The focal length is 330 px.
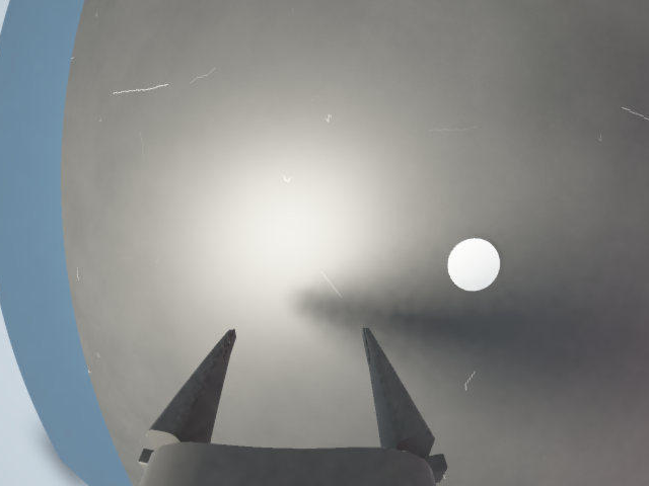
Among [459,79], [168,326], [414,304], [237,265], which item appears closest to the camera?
[459,79]

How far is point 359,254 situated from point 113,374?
10.49 inches

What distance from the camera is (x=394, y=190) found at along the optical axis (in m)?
0.145

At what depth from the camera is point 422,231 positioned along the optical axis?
0.145 metres

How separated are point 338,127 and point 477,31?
0.273 feet

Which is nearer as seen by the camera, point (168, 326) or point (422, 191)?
point (422, 191)

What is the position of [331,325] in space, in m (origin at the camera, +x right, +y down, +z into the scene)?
(0.004, 0.043, 0.167)

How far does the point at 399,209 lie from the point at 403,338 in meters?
0.065

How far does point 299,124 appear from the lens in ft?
0.498

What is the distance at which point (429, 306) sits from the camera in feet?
0.492

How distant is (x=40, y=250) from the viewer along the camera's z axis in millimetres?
1857

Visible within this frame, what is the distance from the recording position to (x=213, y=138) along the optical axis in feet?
0.549

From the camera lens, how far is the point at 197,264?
18.7 centimetres

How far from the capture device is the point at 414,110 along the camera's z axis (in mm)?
135

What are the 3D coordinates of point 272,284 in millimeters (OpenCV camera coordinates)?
(-28, 22, 173)

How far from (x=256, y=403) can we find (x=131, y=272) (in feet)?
0.422
